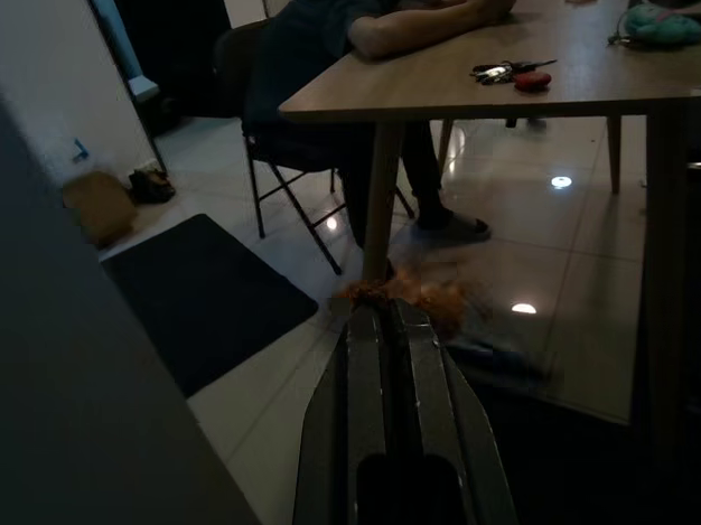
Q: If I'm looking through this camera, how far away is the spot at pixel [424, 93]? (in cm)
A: roughly 64.1 cm
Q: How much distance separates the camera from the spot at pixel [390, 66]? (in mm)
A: roughly 776 mm
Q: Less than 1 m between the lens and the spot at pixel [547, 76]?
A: yes
